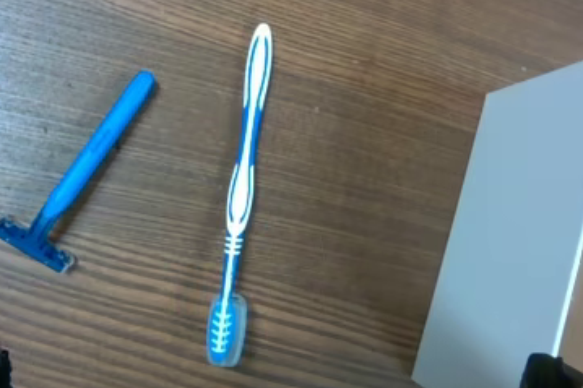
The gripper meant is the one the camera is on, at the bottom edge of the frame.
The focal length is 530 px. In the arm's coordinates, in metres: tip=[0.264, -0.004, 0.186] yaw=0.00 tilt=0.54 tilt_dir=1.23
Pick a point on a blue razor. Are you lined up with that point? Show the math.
Blue razor: at (28, 239)
Spot straight below the gripper: (195, 270)
Gap right in the picture ≈ -0.084 m
Gap up in the picture ≈ 0.018 m
Picture right, in the arm's axes = (cos(yaw), sin(yaw)) = (cos(0.00), sin(0.00)) = (1.000, 0.000)
Picture up, in the arm's axes = (-sin(yaw), cos(yaw)) = (0.000, 1.000)
Move = gap right · picture right + gap up · picture up = -0.084 · (1.000, 0.000) + 0.018 · (0.000, 1.000) = (-0.084, 0.018) m
New position = tip + move = (0.264, -0.004) + (-0.084, 0.018) = (0.180, 0.014) m
Distance to move = √((-0.084)² + 0.018²) = 0.086 m
Lined up (within 0.02 m)? 0.086 ≥ 0.02, so no
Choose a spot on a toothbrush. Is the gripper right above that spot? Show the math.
Toothbrush: at (226, 323)
Spot straight below the gripper: (195, 270)
Gap right in the picture ≈ 0.015 m
Gap up in the picture ≈ -0.025 m
Picture right, in the arm's axes = (cos(yaw), sin(yaw)) = (cos(0.00), sin(0.00)) = (1.000, 0.000)
Picture up, in the arm's axes = (-sin(yaw), cos(yaw)) = (0.000, 1.000)
Move = gap right · picture right + gap up · picture up = 0.015 · (1.000, 0.000) + (-0.025) · (0.000, 1.000) = (0.015, -0.025) m
New position = tip + move = (0.264, -0.004) + (0.015, -0.025) = (0.279, -0.029) m
Distance to move = √(0.015² + (-0.025)²) = 0.029 m
Lined up (within 0.02 m)? 0.029 ≥ 0.02, so no
